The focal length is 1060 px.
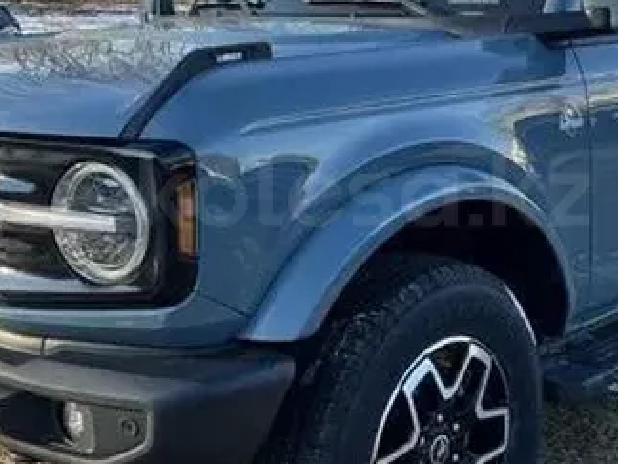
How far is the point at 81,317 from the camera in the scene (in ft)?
7.35

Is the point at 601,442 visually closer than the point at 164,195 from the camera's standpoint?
No

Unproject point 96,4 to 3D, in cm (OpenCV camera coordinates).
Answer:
(-602, -645, 3037)

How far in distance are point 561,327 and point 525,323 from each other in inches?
13.1

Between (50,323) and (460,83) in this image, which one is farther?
(460,83)

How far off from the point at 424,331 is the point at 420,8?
3.70 ft

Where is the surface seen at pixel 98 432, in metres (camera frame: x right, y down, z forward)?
(-0.42, 0.40, 2.18)

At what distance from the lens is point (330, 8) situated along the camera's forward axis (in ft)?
11.0

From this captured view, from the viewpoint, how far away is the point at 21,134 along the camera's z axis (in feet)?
7.38

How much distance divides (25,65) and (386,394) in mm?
1186

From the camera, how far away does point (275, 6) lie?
3.59m

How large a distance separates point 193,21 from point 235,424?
184cm

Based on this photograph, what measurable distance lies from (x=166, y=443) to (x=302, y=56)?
0.95 m

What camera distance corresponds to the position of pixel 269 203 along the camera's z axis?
2247 millimetres

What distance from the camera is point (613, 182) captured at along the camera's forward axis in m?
3.13

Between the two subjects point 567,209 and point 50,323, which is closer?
point 50,323

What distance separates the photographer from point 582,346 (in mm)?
3290

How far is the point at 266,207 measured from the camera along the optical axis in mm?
2240

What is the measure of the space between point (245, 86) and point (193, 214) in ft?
1.02

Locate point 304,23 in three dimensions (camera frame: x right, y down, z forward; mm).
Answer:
(-14, -627, 3193)

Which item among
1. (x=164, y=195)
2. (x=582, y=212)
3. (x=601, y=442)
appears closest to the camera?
(x=164, y=195)

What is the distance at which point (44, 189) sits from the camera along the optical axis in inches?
88.3

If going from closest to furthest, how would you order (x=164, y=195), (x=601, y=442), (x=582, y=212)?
(x=164, y=195) < (x=582, y=212) < (x=601, y=442)
